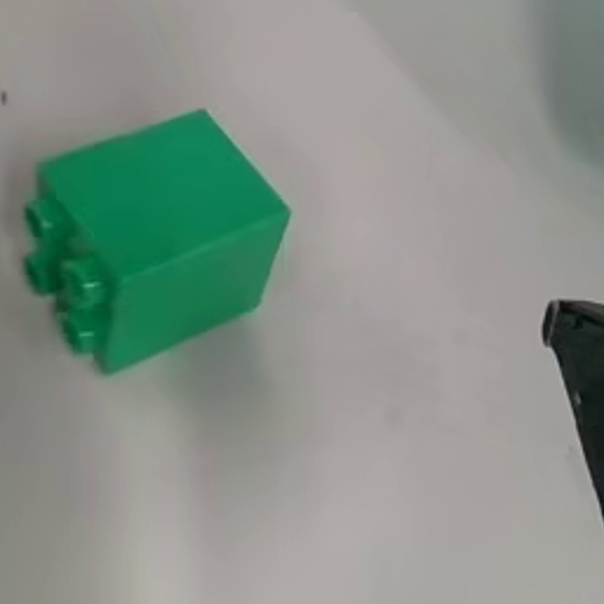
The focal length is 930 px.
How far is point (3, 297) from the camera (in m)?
0.20
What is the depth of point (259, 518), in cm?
17.4
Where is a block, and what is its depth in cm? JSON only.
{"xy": [158, 238], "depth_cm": 17.2}
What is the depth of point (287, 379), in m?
0.19
